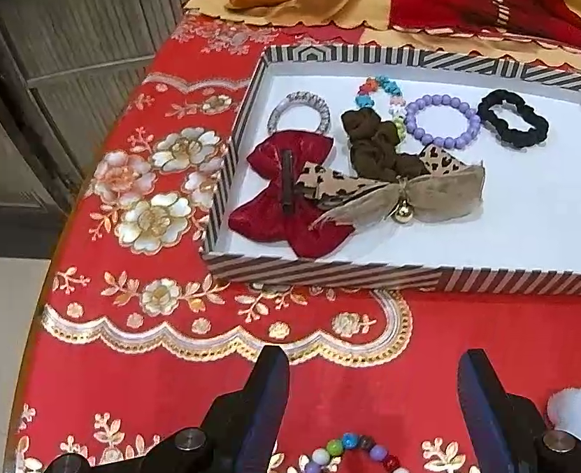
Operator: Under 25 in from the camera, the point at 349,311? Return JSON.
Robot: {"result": true}
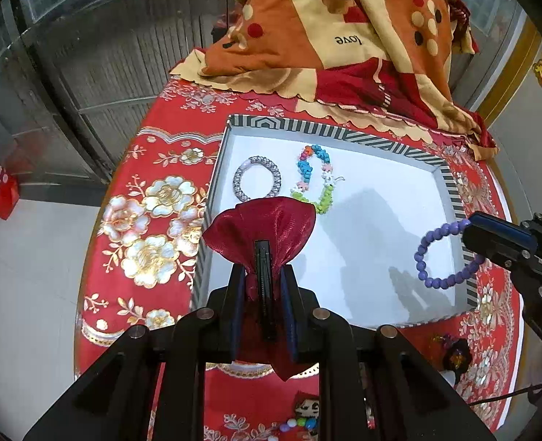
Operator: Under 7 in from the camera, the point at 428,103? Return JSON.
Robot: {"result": false}
